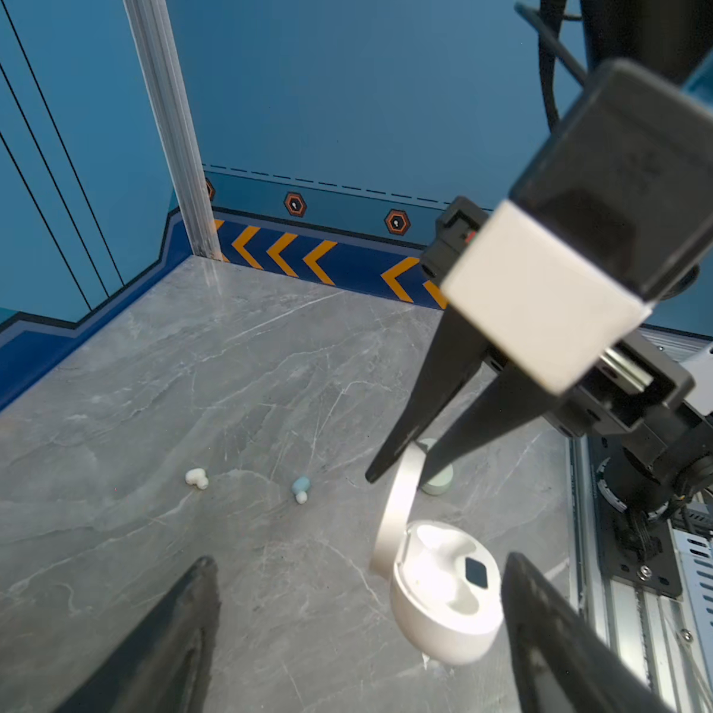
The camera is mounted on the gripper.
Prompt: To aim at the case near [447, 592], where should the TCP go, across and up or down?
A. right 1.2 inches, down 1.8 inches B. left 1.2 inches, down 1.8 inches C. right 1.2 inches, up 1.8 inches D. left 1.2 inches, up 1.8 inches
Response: A.

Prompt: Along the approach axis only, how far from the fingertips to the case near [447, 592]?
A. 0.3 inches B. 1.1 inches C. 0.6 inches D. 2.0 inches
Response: B.

